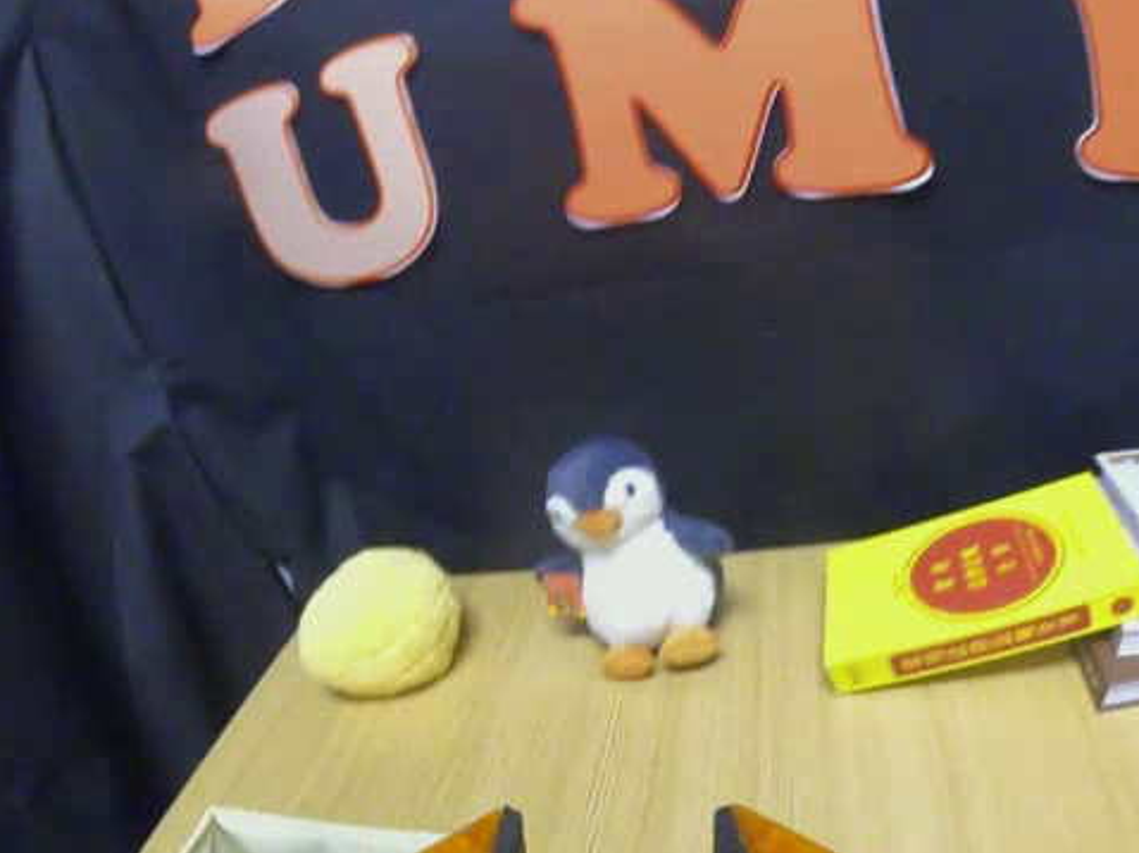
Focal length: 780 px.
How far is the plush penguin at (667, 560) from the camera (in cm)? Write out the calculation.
Physical span ≈ 13.4 cm
Edges: (569, 555), (721, 564)
Span in the image = √((721 - 569)² + (564 - 555)²) = 152 px
Distance from the camera = focal length × physical span / span in the image = 780 × 13.4 / 152 = 68.8 cm
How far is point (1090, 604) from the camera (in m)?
0.488
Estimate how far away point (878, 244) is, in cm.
66.9
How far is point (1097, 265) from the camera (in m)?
0.612
